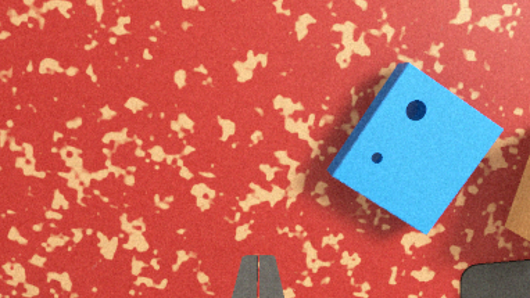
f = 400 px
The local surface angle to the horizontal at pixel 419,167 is 0 degrees.
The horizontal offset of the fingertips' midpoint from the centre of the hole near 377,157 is 0.059 meters.
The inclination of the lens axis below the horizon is 80 degrees.
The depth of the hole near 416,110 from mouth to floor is 0.010 meters.
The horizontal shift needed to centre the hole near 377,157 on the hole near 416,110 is 0.028 meters.
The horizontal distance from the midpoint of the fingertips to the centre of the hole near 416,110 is 0.084 meters.
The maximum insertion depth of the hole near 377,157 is 0.005 meters.
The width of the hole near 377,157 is 0.005 meters.
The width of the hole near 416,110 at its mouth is 0.010 meters.
